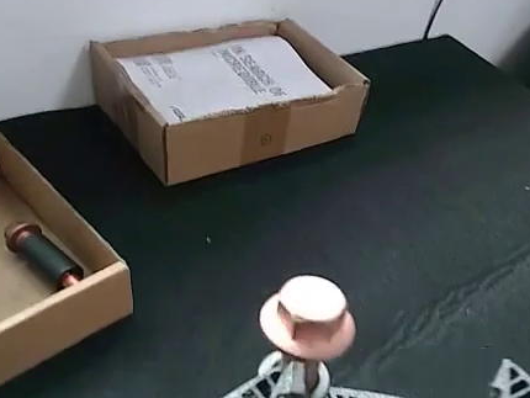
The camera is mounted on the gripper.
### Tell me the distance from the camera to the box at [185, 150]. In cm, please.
36.7 cm

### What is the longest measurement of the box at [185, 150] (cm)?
19.5 cm

